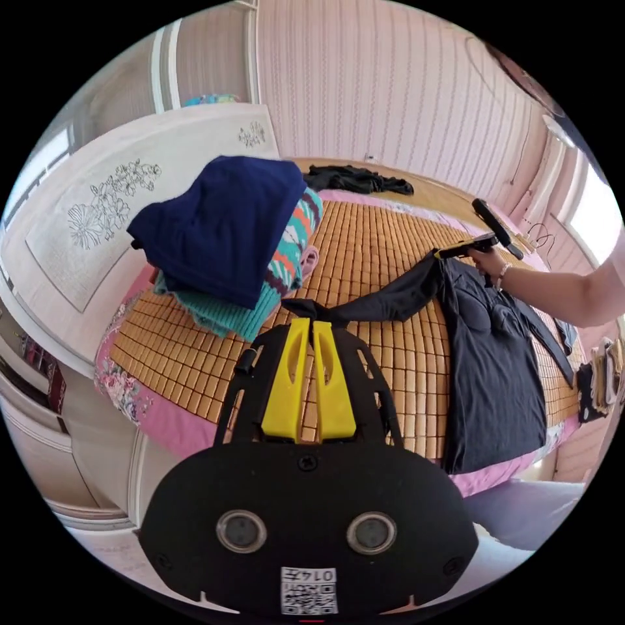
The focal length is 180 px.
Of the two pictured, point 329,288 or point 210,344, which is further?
point 329,288

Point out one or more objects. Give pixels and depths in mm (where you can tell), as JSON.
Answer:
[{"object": "bamboo mat", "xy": [384, 240], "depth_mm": 514}, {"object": "black long sleeve", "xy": [495, 364]}]

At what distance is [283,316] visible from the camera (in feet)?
1.202

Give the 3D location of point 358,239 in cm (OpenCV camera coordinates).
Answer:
(13.2, -23.7, 51.4)

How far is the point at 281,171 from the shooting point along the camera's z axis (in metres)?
0.271

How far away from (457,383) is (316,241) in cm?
49.5

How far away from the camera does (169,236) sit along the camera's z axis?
0.629 feet

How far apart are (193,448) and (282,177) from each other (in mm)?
508

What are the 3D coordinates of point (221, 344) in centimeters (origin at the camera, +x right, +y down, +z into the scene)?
(-18.6, 5.2, 33.6)

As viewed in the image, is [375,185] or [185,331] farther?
[375,185]

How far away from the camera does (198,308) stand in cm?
24.8

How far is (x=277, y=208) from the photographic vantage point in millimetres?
254

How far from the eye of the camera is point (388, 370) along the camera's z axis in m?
0.303

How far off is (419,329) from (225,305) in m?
0.372

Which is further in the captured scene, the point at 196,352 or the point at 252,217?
the point at 196,352

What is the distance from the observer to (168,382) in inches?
11.31

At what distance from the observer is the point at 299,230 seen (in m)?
0.294

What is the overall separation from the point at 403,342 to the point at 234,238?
349mm
